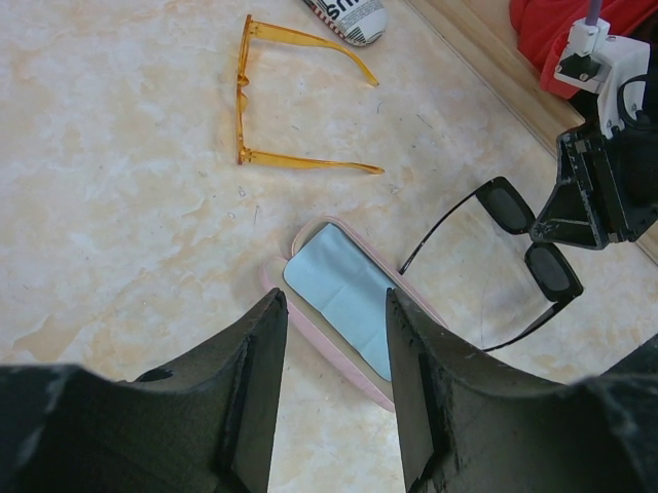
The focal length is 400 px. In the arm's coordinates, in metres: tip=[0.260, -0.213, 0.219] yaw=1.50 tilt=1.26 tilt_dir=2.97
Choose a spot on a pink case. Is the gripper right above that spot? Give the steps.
Pink case: at (306, 318)
Where the gripper would land: (271, 357)
Gap right in the image ≈ 0.022 m
Gap up in the image ≈ 0.026 m
Image right, in the arm's axes = (cos(yaw), sin(yaw)) = (cos(1.50), sin(1.50)) = (0.071, 0.997)
Image up, in the arm's axes = (-sin(yaw), cos(yaw)) = (-0.997, 0.071)
Move = gap right · image right + gap up · image up = 0.022 · (0.071, 0.997) + 0.026 · (-0.997, 0.071) = (-0.024, 0.024) m
Goal = tip + move = (0.260, -0.213) + (-0.024, 0.024) = (0.236, -0.189) m
Length of the move = √((-0.024)² + 0.024²) = 0.034 m
Lined up (within 0.02 m)? 0.034 ≥ 0.02, so no
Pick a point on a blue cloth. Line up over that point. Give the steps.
Blue cloth: at (332, 274)
Where the gripper would land: (271, 357)
Gap right in the image ≈ 0.047 m
Gap up in the image ≈ 0.069 m
Image right, in the arm's axes = (cos(yaw), sin(yaw)) = (cos(1.50), sin(1.50)) = (0.071, 0.997)
Image up, in the arm's axes = (-sin(yaw), cos(yaw)) = (-0.997, 0.071)
Move = gap right · image right + gap up · image up = 0.047 · (0.071, 0.997) + 0.069 · (-0.997, 0.071) = (-0.065, 0.052) m
Goal = tip + move = (0.260, -0.213) + (-0.065, 0.052) = (0.195, -0.161) m
Length of the move = √((-0.065)² + 0.052²) = 0.083 m
Lined up already (within 0.02 m)? 0.083 ≥ 0.02, so no
